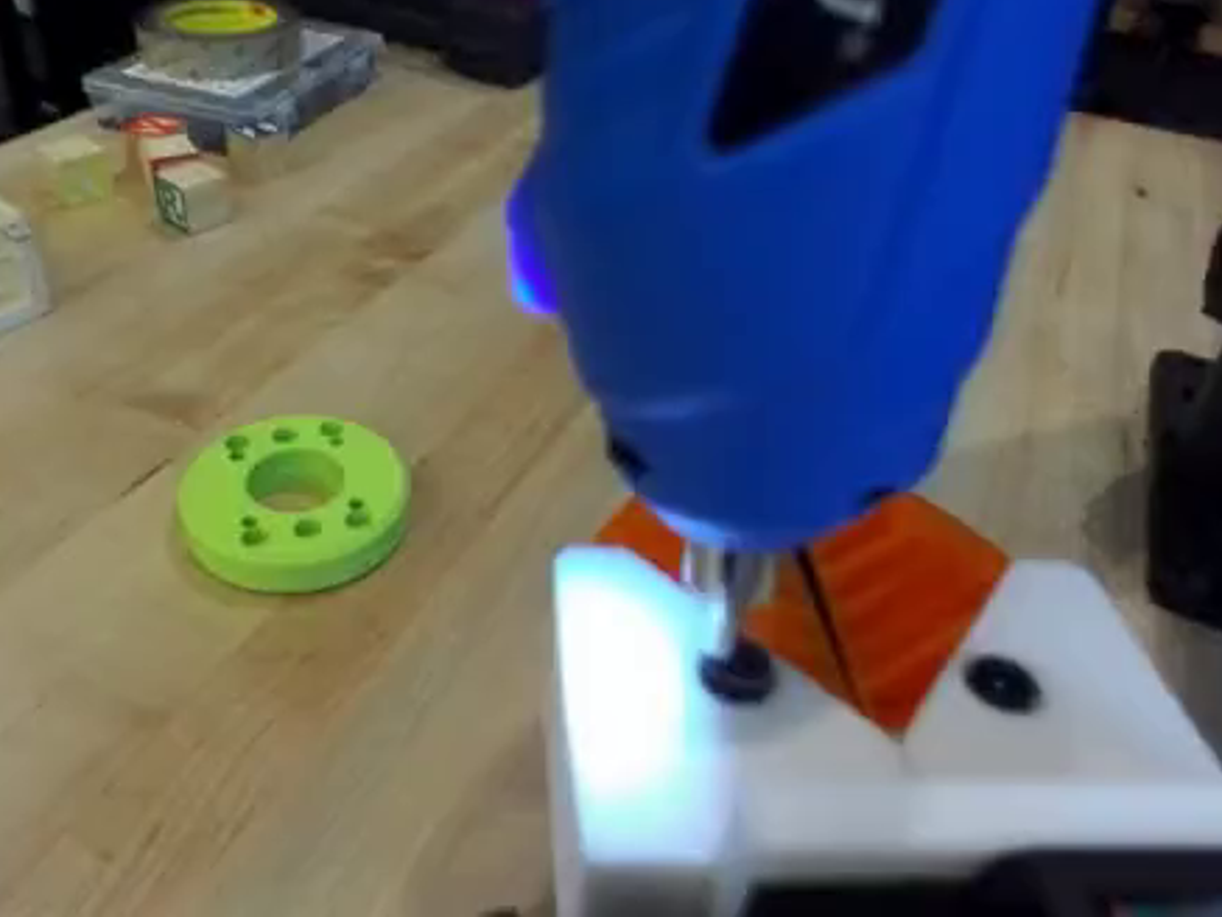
the lime-green disc width: 9 cm.
